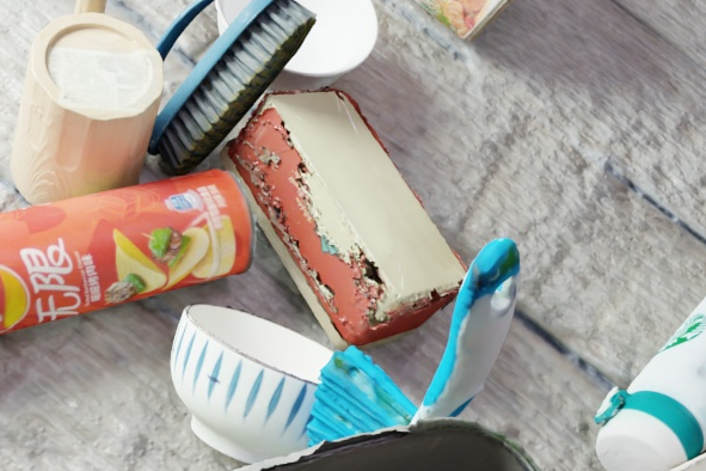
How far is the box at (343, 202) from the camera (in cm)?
70.6
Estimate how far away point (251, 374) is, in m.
0.603
